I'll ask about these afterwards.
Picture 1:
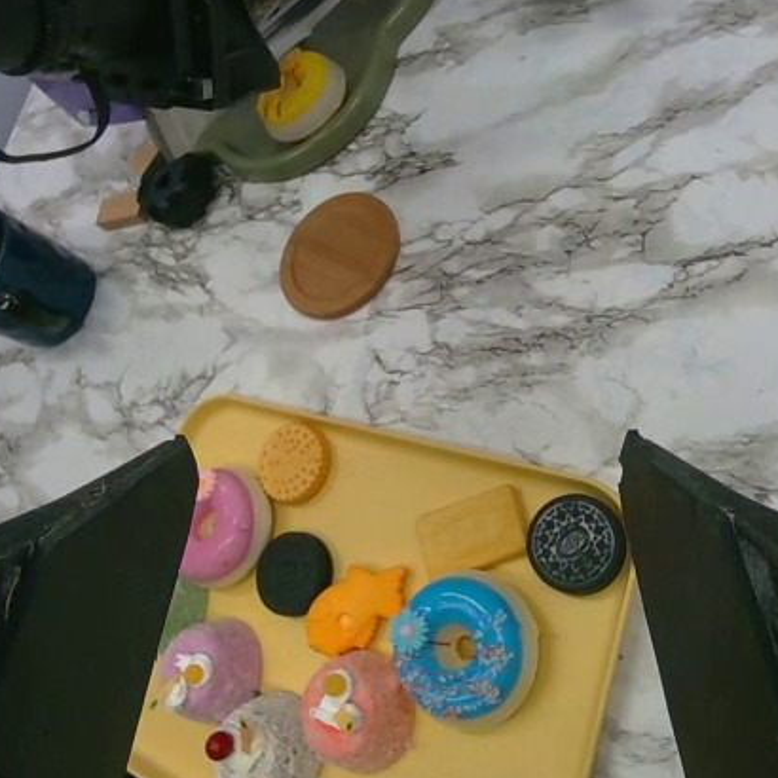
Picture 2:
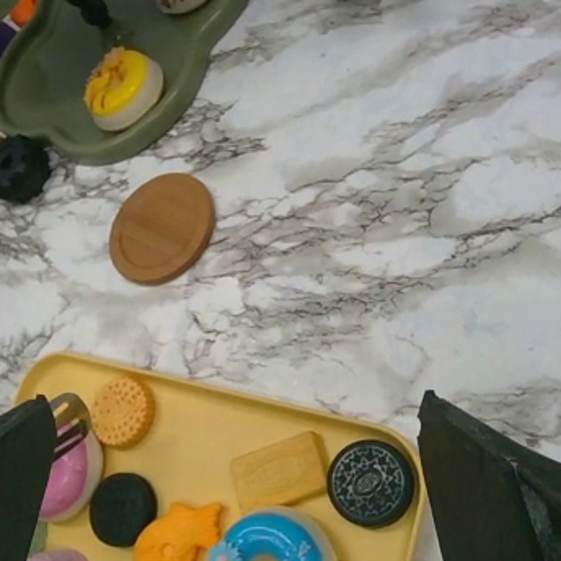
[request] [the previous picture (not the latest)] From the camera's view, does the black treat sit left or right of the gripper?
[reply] Right.
